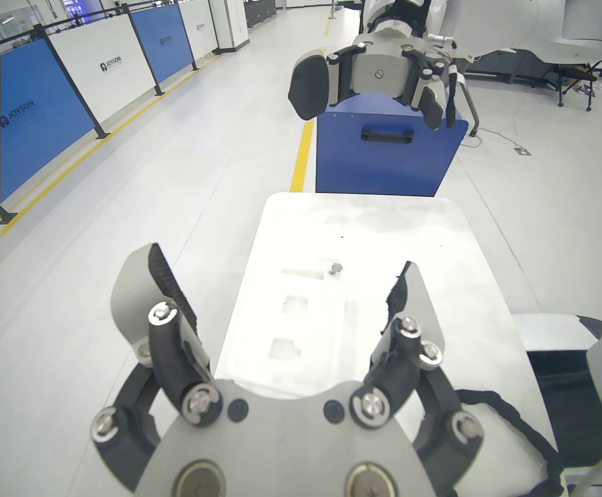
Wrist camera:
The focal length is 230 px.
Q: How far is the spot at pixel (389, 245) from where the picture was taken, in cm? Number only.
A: 59.1
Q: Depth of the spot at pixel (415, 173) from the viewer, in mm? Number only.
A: 693
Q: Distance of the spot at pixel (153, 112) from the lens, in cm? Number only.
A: 299.8
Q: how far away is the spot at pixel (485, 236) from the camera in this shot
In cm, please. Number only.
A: 132.9
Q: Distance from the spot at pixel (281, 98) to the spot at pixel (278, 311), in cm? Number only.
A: 323.0
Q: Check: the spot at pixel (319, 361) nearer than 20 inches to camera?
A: yes
